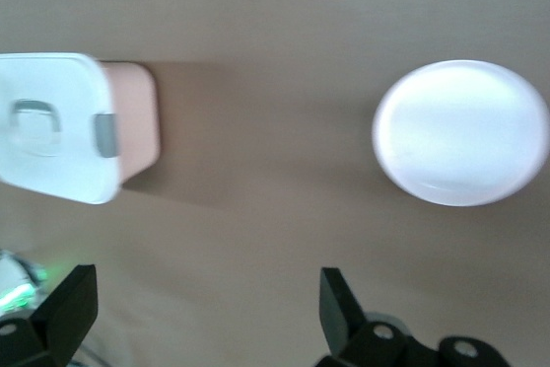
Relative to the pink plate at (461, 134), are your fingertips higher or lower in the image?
lower
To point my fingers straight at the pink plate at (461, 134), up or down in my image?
up
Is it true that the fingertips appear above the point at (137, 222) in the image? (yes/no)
no
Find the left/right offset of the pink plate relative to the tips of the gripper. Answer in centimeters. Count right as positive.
29.3
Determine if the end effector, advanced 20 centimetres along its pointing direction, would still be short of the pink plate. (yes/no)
yes
